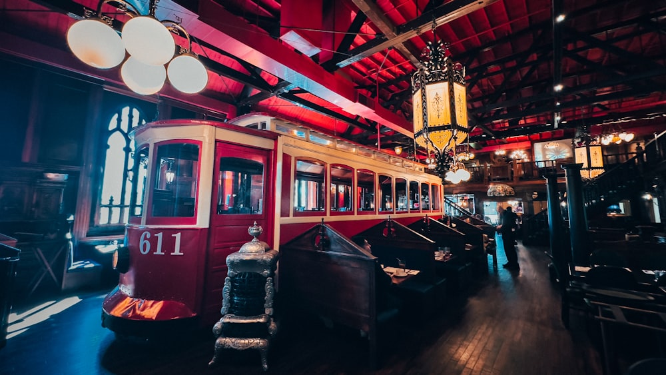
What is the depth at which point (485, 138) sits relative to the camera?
11180mm

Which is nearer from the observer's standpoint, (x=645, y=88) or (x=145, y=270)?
(x=145, y=270)

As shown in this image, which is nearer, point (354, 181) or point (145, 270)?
point (145, 270)

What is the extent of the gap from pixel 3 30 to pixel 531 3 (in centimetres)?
995

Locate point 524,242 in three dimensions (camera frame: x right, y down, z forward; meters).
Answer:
(9.84, 2.84, 12.13)

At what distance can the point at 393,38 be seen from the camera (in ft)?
13.2

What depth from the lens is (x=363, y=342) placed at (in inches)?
124

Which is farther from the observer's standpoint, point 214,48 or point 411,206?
point 411,206

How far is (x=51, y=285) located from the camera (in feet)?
16.1

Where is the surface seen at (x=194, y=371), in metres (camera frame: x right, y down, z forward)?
(-1.51, 2.01, 2.58)

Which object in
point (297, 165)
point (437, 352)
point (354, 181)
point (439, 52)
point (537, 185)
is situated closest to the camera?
point (437, 352)

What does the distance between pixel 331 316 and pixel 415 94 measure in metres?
3.56

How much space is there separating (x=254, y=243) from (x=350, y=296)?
1.37 metres

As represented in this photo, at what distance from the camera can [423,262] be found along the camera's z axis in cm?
438

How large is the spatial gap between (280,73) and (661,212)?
14.0 meters

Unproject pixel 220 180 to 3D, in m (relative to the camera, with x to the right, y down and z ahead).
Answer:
(-1.78, -0.12, 3.75)

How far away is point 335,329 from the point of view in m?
3.50

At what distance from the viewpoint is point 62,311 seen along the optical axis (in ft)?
13.5

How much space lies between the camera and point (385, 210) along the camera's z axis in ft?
21.9

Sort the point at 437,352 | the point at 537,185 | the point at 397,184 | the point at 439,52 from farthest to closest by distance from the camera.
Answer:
the point at 537,185
the point at 397,184
the point at 439,52
the point at 437,352

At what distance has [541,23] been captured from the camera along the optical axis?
4883 mm

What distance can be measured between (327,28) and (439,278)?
16.8 feet

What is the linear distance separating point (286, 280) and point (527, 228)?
13826 millimetres
